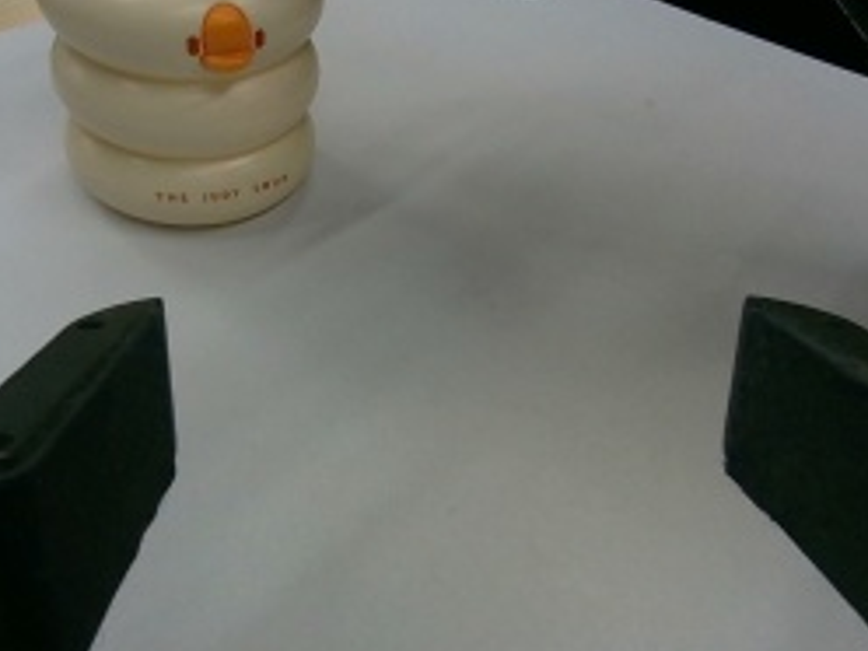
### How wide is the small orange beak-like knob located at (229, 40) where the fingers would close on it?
0.019 meters.

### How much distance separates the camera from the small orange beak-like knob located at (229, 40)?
0.251 meters.

